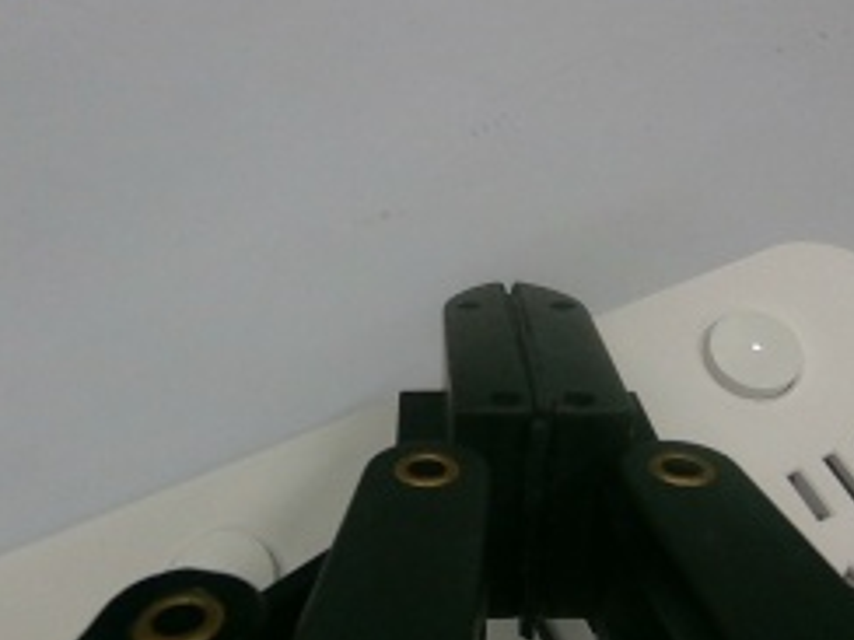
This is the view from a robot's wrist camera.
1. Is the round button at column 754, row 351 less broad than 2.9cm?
yes
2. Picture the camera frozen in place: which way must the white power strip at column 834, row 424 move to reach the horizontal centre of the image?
left
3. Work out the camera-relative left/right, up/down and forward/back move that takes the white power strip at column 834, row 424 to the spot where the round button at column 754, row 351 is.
1.1cm left / 1.1cm up / 0.4cm forward
